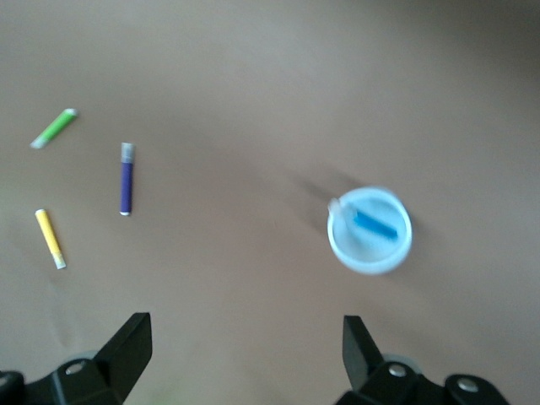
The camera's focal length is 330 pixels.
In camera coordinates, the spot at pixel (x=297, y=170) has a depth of 481 millimeters.
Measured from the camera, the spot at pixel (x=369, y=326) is 471 millimeters away.
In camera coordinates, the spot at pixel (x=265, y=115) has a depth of 487 millimeters.
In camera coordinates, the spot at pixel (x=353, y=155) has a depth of 449 millimeters.
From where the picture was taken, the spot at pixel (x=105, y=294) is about 660 millimeters away.
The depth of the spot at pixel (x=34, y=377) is 785 millimeters.
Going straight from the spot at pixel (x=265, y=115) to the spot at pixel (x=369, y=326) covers 345 millimeters.
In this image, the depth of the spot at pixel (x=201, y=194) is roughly 547 millimeters.
